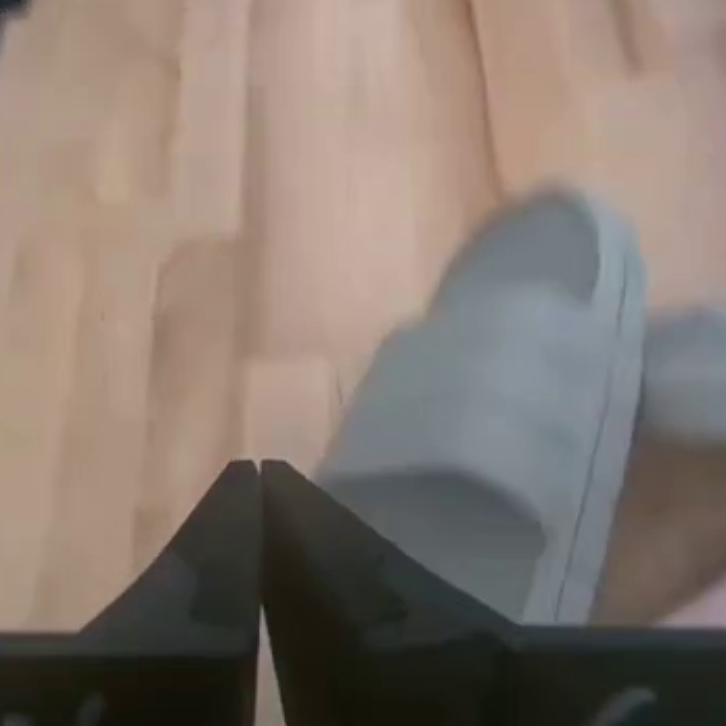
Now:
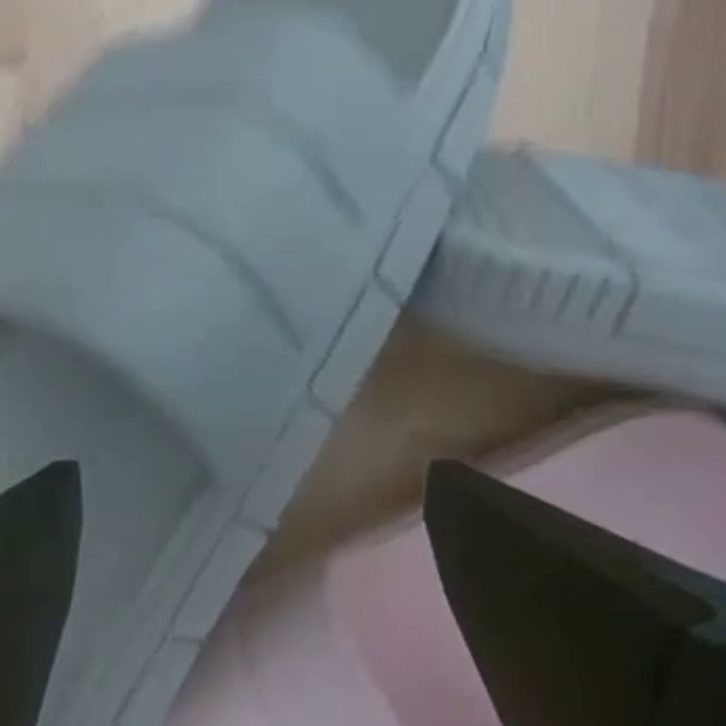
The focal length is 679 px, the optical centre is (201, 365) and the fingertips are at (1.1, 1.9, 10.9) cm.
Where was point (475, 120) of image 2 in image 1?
[637, 306]
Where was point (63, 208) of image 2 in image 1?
[417, 411]
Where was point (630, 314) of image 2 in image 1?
out of view
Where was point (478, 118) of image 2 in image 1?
[637, 305]
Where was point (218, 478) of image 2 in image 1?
[553, 532]
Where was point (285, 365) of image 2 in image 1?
[570, 465]
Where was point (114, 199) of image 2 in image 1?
[447, 398]
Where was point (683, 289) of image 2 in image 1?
out of view
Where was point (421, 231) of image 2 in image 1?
[628, 377]
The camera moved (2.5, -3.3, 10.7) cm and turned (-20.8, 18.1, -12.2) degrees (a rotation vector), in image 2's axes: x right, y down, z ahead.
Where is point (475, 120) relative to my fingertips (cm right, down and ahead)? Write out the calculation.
In image 1: (637, 306)
Lens distortion: too large to triangulate
Depth ≈ 13.8 cm
Right of the camera = (x - centre x) × depth / focal length = (475 - 201) × 13.8 / 679 = 5.6 cm
Down from the camera = (y - centre y) × depth / focal length = (120 - 365) × 13.8 / 679 = -5.0 cm
From the fingertips = (right, down, depth) - fingertips = (5.6, -5.0, 13.8) - (1.1, 1.9, 10.9) = (4.5, -6.9, 2.9) cm
Between the fingers? no
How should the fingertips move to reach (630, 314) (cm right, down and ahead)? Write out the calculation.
In image 1: out of view, so can't triangulate
Depth ≈ 13.6 cm
Right of the camera = (x - centre x) × depth / focal length = (630 - 201) × 13.6 / 679 = 8.6 cm
Down from the camera = (y - centre y) × depth / focal length = (314 - 365) × 13.6 / 679 = -1.0 cm
From the fingertips = (right, down, depth) - fingertips = (8.6, -1.0, 13.6) - (1.1, 1.9, 10.9) = (7.5, -2.9, 2.7) cm
Between the fingers? no
